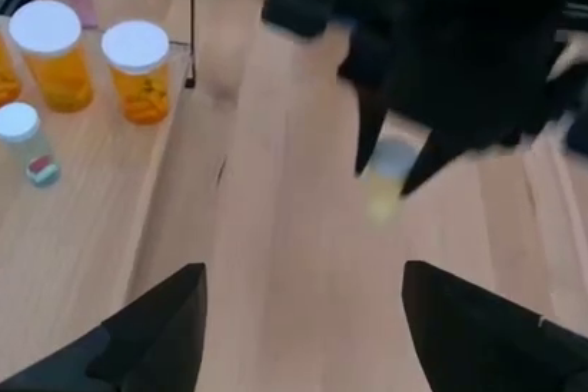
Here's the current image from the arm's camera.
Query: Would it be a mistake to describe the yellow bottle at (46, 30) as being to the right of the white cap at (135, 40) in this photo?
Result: yes
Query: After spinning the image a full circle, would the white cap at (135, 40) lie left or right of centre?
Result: left
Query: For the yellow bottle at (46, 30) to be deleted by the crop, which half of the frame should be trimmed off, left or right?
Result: left
